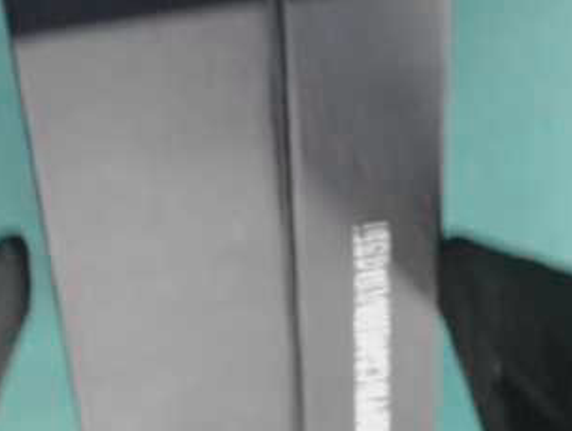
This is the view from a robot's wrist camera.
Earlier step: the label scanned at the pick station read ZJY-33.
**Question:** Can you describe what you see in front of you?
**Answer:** A grey, box-like object with a dark edge at the top fills much of the view, and a dark line runs down its length. White lettering runs along one side of it. It is in front of a plain teal background, with dark gripper fingers at the left and right edges.

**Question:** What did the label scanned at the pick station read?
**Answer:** The label read ZJY-33.

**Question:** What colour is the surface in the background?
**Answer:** Teal green.

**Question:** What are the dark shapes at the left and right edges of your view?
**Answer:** They look like the fingers of my gripper.

**Question:** From the camera, how far is the dark box seen at (235, 205) (inches)? Roughly is fine.
**Answer:** Roughly 6 inches from the viewpoint.

**Question:** For the log: distance between the spot at pixel (508, 34) and the spot at pixel (206, 233) (inches)? Roughly is fine.
**Answer:** ~4 inches

